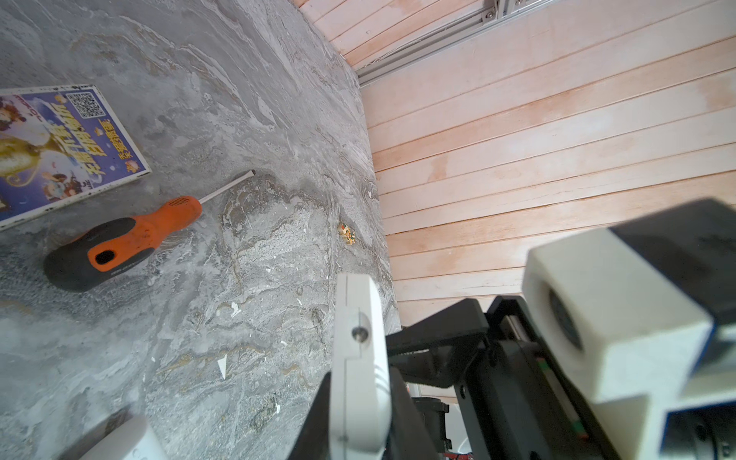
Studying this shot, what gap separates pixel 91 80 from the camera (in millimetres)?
185

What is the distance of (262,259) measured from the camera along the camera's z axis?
306 mm

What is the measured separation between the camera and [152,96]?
0.725 feet

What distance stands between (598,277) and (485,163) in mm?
710

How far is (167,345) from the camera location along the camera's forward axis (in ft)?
0.669

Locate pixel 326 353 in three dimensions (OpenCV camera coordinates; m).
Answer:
(-0.052, 0.166, 0.395)

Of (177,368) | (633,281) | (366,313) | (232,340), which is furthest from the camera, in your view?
(232,340)

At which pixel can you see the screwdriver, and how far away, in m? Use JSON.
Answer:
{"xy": [123, 242], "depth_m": 0.163}

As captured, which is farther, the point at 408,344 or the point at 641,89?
the point at 641,89

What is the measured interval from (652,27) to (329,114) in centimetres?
69.3

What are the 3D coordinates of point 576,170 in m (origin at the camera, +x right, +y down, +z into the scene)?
(0.520, -0.152, 0.618)

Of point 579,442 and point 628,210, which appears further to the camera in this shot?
point 628,210

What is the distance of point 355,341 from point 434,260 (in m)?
0.727

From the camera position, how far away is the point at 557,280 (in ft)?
0.221

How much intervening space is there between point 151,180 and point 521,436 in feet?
0.942

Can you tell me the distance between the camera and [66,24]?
177mm

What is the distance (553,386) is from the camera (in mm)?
114

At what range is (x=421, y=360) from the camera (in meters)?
0.167
